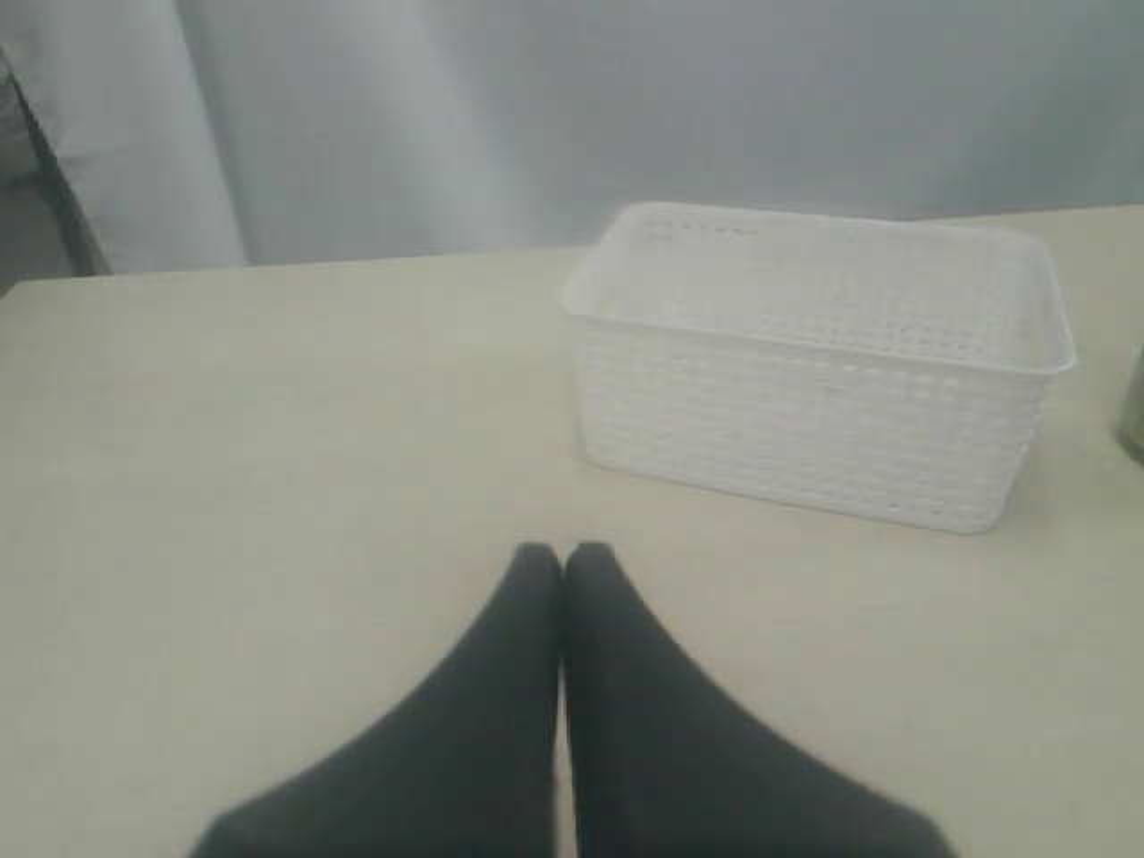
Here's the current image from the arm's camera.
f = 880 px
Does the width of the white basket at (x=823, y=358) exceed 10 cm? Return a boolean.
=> true
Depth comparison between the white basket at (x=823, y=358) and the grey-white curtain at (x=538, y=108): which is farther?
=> the grey-white curtain
